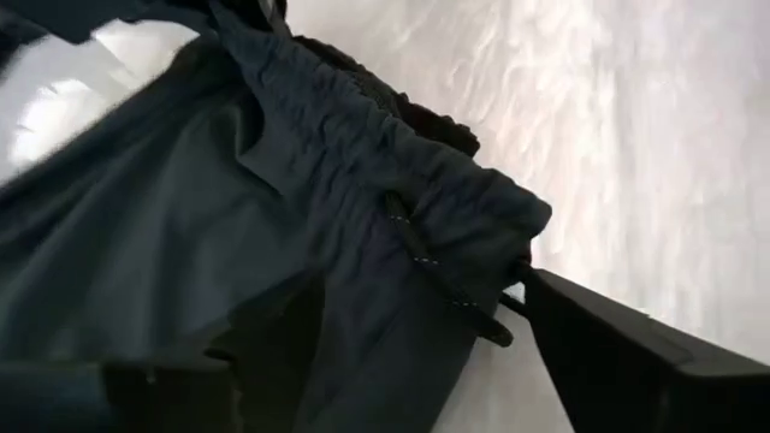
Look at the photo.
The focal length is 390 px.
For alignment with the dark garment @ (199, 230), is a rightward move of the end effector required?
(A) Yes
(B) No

B

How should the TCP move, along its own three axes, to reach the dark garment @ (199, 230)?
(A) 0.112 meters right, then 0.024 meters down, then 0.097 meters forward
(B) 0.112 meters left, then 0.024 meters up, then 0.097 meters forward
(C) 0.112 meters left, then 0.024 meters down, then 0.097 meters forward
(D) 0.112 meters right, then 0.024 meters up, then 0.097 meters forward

C

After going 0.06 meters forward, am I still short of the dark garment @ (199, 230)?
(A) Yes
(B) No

A

